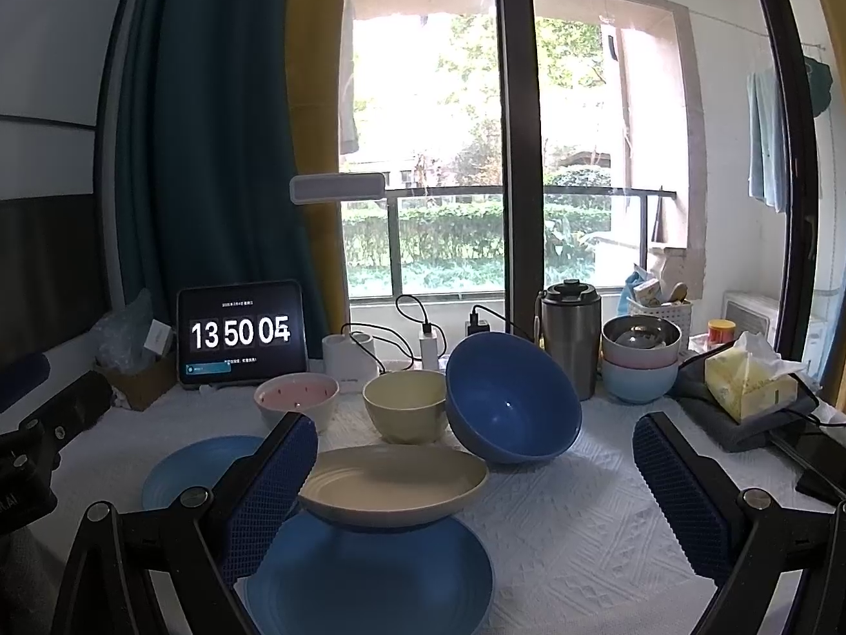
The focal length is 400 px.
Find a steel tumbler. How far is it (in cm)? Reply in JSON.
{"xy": [570, 332], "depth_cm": 52.3}
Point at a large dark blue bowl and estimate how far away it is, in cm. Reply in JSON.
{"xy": [512, 397], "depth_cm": 47.8}
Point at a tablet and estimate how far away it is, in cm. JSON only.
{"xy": [241, 335], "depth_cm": 59.5}
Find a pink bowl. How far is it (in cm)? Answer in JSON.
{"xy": [296, 397], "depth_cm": 51.7}
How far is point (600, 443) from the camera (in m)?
0.438
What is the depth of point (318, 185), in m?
0.556
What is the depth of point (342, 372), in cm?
62.2
